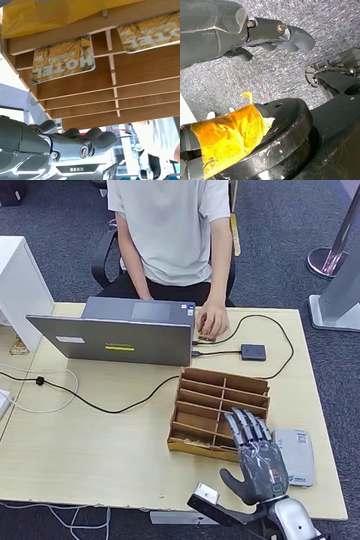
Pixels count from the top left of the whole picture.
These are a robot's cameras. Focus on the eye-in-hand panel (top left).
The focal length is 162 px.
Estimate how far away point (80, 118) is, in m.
0.276
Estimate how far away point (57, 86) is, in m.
0.221
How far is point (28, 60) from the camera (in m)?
0.175
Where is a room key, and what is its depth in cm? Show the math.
Location: (62, 60)
Edges: (32, 66), (93, 52)
Size in the image = √((93 - 32)² + (66 - 52)²) = 63 px
Physical size ≈ 5.5 cm
Distance = focal length · physical size / size in the image = 162 · 5.5 / 63 = 14.1 cm
